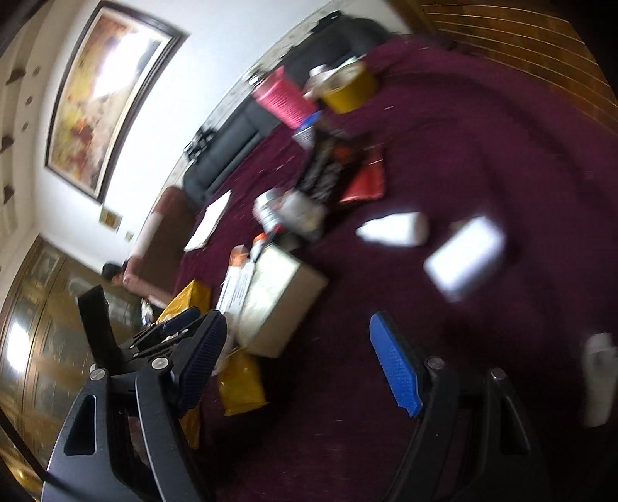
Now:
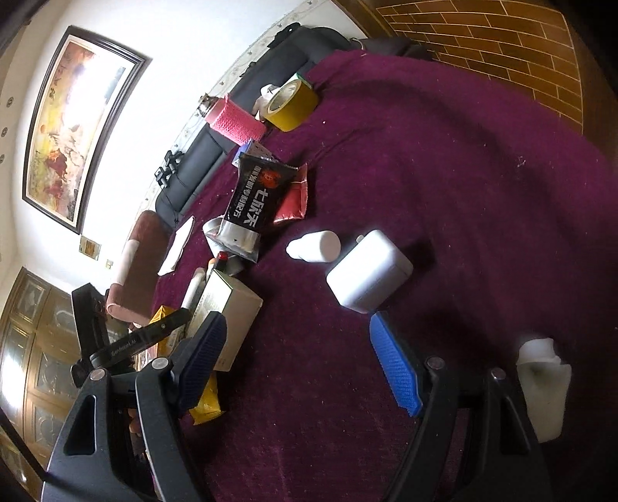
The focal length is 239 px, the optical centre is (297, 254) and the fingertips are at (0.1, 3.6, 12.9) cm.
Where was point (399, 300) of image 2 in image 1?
[490, 290]
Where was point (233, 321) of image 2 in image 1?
[289, 302]
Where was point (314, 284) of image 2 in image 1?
[394, 268]
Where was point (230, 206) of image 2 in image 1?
[297, 177]
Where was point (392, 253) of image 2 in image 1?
[501, 242]
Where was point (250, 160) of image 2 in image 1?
[322, 131]
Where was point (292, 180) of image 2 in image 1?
[363, 160]
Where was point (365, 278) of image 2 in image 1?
[470, 265]
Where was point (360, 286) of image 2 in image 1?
[464, 273]
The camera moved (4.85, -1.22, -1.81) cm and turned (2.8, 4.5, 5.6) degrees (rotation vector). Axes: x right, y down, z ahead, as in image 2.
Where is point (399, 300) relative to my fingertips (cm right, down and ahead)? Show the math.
Same point in image 1: (490, 290)
Lens distortion: too large to triangulate
Depth by eye ≈ 13.9 cm
Right of the camera ≈ 6.5 cm
Down from the camera ≈ 2.9 cm
From the fingertips = (right, down, depth) - fingertips = (6.5, 2.9, 13.9) - (0.1, 3.6, 12.9) = (6.4, -0.7, 1.0) cm
Between the fingers? no
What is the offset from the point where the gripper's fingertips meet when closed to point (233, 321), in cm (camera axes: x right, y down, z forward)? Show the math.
Same point in image 1: (289, 302)
Lens distortion: too large to triangulate
Depth by eye ≈ 22.8 cm
Right of the camera ≈ -6.4 cm
Down from the camera ≈ 6.8 cm
From the fingertips = (right, down, depth) - fingertips = (-6.4, 6.8, 22.8) - (0.1, 3.6, 12.9) = (-6.5, 3.2, 9.9) cm
Between the fingers? no
